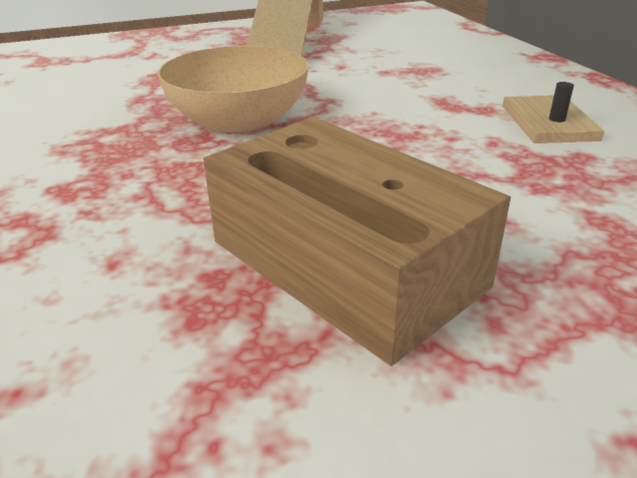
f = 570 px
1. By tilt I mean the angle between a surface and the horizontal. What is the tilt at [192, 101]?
78 degrees.
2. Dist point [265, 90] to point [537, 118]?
9 in.
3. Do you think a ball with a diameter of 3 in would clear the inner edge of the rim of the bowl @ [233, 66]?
Yes.
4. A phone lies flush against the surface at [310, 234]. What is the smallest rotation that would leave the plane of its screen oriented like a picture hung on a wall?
0 degrees.
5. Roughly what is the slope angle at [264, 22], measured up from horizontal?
25 degrees.
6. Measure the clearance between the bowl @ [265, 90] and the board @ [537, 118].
7 in.
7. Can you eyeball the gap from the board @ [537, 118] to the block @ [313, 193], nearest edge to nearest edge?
7 in.
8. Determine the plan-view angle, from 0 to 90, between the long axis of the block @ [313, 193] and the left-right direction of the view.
47 degrees.
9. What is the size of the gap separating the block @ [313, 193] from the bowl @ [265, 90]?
4 in.
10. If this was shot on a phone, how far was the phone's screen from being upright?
34 degrees.
